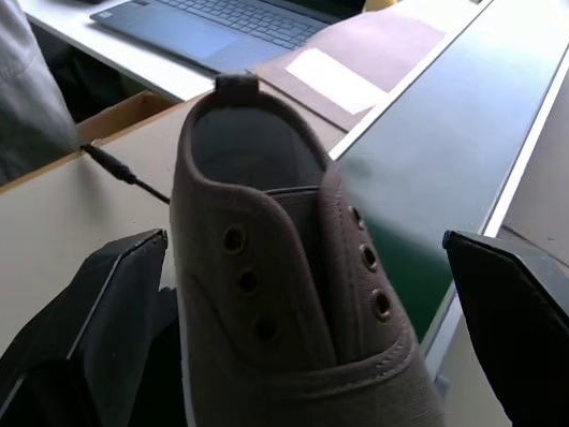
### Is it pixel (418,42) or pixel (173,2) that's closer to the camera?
pixel (418,42)

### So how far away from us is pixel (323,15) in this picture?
55.7 centimeters

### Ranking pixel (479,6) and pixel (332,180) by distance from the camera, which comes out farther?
pixel (479,6)

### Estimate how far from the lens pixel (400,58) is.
39.6 centimeters

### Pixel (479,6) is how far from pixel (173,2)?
37.9 centimeters

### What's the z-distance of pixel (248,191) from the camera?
10.0 centimeters

